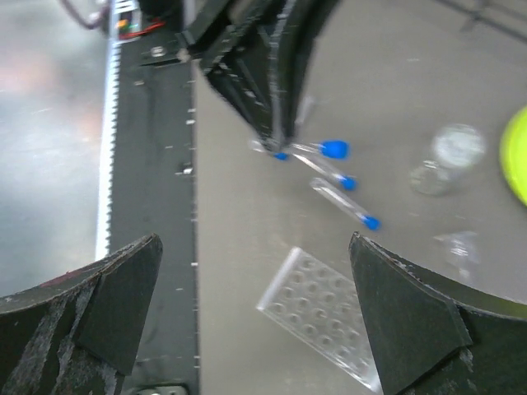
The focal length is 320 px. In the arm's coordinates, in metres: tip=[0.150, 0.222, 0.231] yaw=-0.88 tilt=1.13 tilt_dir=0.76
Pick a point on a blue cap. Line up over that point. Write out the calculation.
Blue cap: at (332, 148)
Where the gripper would land: (289, 267)
Error right in the image ≈ 0.042 m
Error up in the image ≈ 0.071 m
Image right, in the arm's axes = (cos(yaw), sin(yaw)) = (cos(-0.88), sin(-0.88)) = (0.637, -0.771)
Image up, in the arm's axes = (-sin(yaw), cos(yaw)) = (0.771, 0.637)
Move = error right * image right + error up * image up = 0.042 * (0.637, -0.771) + 0.071 * (0.771, 0.637) = (0.081, 0.013) m
New position = tip + move = (0.150, 0.222) + (0.081, 0.013) = (0.231, 0.235) m
Distance to move = sqrt(0.081^2 + 0.013^2) = 0.082 m
Lined up already (within 0.02 m)? 0.082 >= 0.02, so no
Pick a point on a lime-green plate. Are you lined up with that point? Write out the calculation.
Lime-green plate: at (513, 150)
Where the gripper would land: (289, 267)
Error right in the image ≈ 0.243 m
Error up in the image ≈ 0.118 m
Image right, in the arm's axes = (cos(yaw), sin(yaw)) = (cos(-0.88), sin(-0.88)) = (0.637, -0.771)
Image up, in the arm's axes = (-sin(yaw), cos(yaw)) = (0.771, 0.637)
Move = error right * image right + error up * image up = 0.243 * (0.637, -0.771) + 0.118 * (0.771, 0.637) = (0.246, -0.112) m
New position = tip + move = (0.150, 0.222) + (0.246, -0.112) = (0.396, 0.110) m
Distance to move = sqrt(0.246^2 + (-0.112)^2) = 0.270 m
Lined up (within 0.02 m)? 0.270 >= 0.02, so no
